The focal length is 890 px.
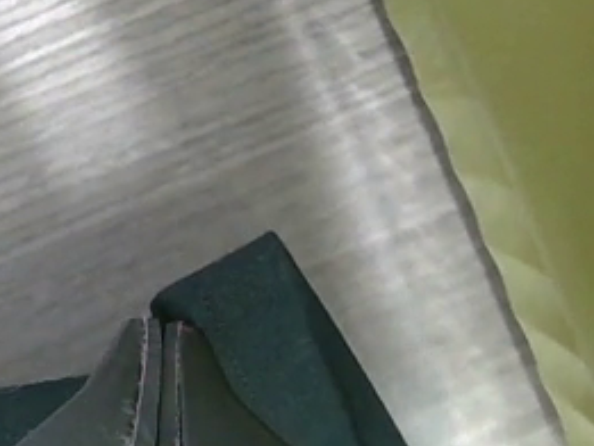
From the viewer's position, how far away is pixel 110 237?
20.2 cm

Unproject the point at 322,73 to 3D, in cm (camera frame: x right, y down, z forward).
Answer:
(0.5, -3.4, 20.7)

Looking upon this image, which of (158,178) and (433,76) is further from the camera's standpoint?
(158,178)

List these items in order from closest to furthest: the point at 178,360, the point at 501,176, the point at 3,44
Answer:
the point at 178,360 < the point at 501,176 < the point at 3,44

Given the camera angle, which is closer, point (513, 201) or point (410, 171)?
point (513, 201)

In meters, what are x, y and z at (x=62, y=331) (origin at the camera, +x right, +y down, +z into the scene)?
(-0.055, 0.025, 0.203)

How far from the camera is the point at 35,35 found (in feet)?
0.634

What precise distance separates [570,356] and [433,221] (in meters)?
0.053

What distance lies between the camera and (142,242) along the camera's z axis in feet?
0.667

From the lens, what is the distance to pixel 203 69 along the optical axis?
20.1cm

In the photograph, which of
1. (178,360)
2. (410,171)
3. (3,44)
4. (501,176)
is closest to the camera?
(178,360)

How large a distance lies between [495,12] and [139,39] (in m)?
0.088

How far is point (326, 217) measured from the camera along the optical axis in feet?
0.693

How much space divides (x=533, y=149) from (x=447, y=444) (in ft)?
0.339

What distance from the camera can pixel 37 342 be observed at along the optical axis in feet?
0.662

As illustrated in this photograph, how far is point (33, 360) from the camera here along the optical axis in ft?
0.663

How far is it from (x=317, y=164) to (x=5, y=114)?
0.072 metres

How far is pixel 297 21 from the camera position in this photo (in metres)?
0.204

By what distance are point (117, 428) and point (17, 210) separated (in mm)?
116

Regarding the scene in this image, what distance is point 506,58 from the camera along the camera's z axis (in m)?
0.141

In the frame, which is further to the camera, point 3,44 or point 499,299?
point 499,299

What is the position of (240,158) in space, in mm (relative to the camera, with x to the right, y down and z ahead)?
(-14, -15, 206)

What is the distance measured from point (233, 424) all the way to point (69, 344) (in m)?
0.117
